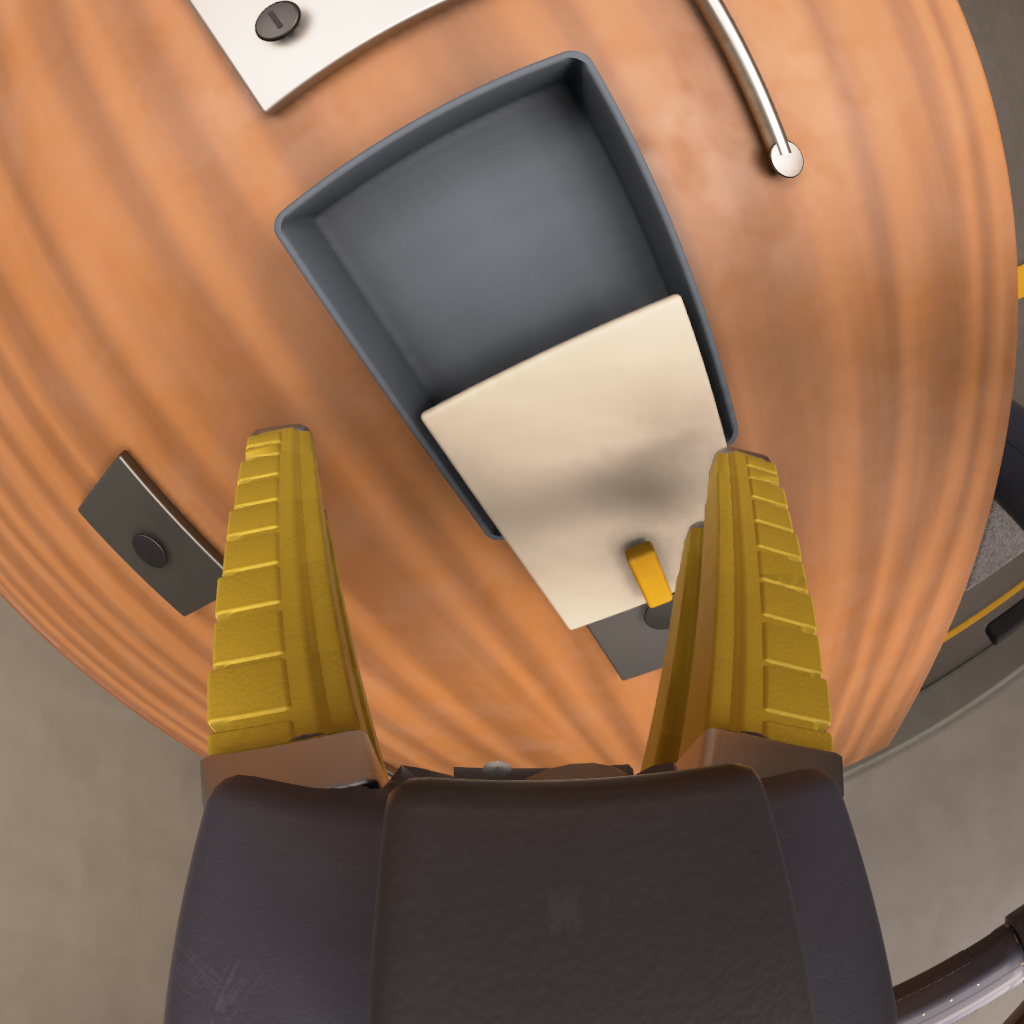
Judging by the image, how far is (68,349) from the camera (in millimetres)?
157

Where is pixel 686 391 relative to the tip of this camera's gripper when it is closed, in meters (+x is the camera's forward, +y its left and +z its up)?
(0.001, -0.059, 0.034)

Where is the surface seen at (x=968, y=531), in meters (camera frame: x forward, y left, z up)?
(0.248, -0.370, -0.016)

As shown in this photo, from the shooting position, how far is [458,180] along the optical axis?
0.135 m

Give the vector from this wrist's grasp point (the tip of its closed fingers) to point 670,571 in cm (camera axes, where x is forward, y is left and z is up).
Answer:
(5.2, -7.0, -3.4)

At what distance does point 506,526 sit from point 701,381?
9.1 centimetres

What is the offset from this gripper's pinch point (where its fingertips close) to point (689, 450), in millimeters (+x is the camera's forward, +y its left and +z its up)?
(15, -64, 15)

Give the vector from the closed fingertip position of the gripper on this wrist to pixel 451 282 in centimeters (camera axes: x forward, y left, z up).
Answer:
(1.2, 2.3, 7.8)

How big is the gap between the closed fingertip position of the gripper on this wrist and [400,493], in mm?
91

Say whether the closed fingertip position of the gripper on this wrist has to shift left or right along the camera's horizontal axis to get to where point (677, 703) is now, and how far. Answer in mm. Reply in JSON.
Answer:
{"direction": "right", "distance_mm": 38}

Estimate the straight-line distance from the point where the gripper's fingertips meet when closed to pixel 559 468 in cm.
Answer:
2.7

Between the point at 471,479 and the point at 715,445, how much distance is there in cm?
9.1

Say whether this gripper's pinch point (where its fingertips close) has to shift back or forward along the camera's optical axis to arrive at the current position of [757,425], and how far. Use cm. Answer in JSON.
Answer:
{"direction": "forward", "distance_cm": 5.2}

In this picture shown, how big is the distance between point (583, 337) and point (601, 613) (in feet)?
0.428

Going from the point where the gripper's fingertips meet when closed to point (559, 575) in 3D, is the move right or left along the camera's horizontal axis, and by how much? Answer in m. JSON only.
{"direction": "right", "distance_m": 0.020}

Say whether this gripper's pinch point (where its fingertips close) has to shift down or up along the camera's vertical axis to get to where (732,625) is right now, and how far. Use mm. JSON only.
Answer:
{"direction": "down", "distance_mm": 28}

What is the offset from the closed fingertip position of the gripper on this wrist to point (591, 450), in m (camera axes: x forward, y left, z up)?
(0.015, -0.027, 0.014)

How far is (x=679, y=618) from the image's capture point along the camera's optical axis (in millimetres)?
119

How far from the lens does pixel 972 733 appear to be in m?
1.927

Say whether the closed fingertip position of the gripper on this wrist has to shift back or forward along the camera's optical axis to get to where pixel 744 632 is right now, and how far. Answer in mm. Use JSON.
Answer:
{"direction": "back", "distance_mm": 71}
